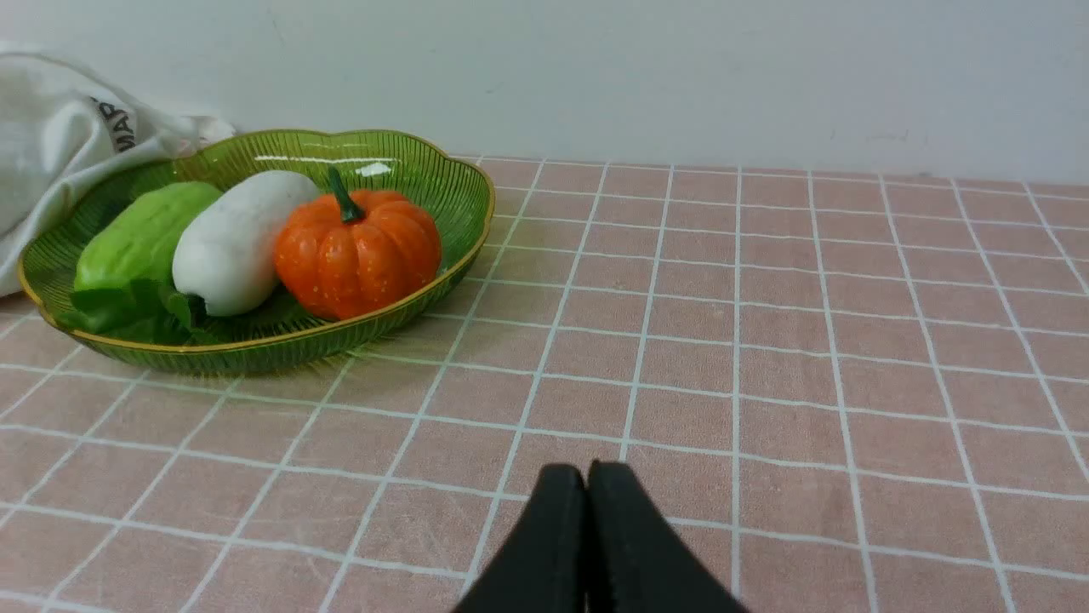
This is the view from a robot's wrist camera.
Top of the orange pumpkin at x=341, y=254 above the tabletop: 6 centimeters
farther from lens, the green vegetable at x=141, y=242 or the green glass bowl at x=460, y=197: The green glass bowl
